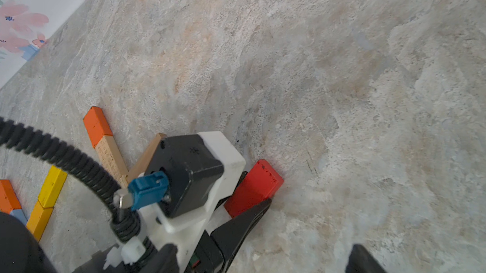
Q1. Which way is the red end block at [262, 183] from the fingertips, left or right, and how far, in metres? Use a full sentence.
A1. Relative to the jaws, the side-to-side position of the red end block at [262, 183] is 0.004 m to the left.

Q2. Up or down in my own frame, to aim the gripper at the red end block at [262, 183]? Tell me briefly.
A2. The gripper should go down.

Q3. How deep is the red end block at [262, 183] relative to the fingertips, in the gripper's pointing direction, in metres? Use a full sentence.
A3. For the fingertips to be even with the red end block at [262, 183], the arm must advance 0.137 m.

